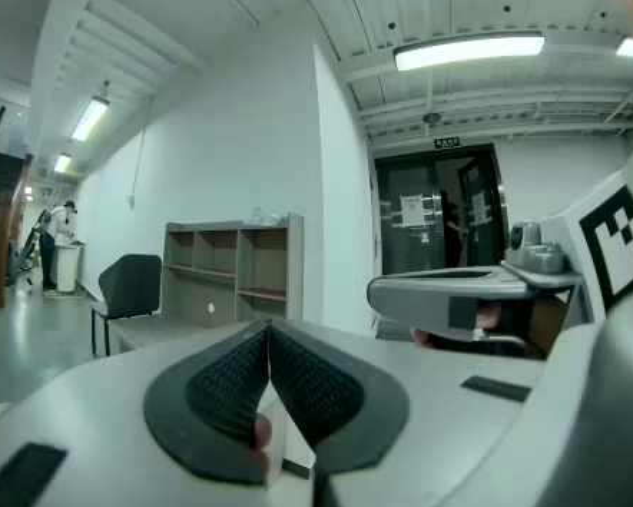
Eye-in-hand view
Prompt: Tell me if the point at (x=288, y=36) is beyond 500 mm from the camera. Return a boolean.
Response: true

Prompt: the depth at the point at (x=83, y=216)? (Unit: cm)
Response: about 234.1 cm

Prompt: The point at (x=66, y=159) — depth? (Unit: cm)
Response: about 183.7 cm

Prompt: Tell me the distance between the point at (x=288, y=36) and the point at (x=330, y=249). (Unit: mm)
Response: about 1334 mm

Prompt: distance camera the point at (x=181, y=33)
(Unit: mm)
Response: about 891 mm

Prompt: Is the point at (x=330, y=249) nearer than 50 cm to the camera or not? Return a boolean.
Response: false

